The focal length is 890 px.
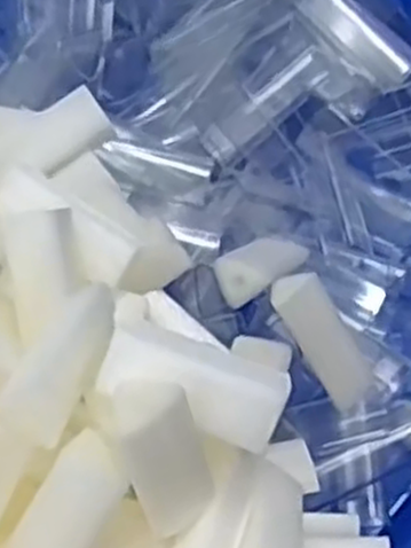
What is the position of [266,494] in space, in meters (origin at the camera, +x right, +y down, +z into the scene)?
(0.018, 0.064, 0.259)

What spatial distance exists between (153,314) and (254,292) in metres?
0.04

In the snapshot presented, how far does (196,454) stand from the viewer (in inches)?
8.74

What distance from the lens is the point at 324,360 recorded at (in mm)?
290

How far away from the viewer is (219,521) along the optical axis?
0.24 meters

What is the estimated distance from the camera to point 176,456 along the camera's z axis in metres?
0.21

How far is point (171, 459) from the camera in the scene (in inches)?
8.44

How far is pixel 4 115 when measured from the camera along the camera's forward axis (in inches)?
11.63

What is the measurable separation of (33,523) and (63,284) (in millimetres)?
66

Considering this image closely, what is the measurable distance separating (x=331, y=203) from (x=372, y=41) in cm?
7.9

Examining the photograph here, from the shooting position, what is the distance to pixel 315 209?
1.167 ft

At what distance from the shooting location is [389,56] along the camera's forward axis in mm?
378

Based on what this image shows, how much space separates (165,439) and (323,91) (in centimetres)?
19.8

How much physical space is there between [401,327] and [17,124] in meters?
0.17

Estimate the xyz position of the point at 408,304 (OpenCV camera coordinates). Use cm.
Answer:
(8.2, 1.2, 35.6)

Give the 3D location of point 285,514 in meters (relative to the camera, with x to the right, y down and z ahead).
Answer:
(0.024, 0.070, 0.262)

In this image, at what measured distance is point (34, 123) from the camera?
0.972 feet

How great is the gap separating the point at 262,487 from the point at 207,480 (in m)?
0.03
